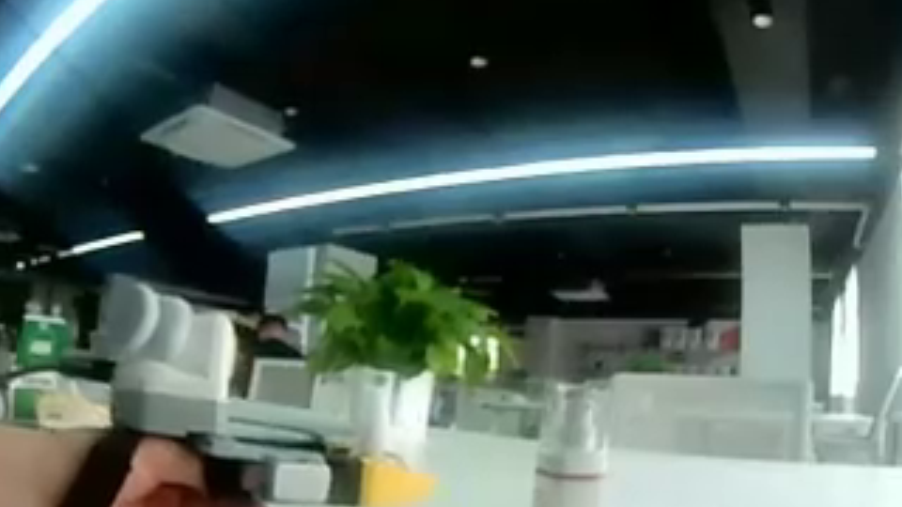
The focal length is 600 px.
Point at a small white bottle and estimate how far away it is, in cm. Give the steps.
Location: (565, 502)
Opposite edges: (535, 496), (602, 502)
Span in the image = sqrt((602 - 535)^2 + (502 - 496)^2) = 67 px
Physical span: about 3.2 cm
Depth = focal length * physical span / span in the image = 600 * 3.2 / 67 = 28.7 cm
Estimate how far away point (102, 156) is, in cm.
415.3
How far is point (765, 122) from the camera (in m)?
3.358
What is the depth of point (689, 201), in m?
4.754
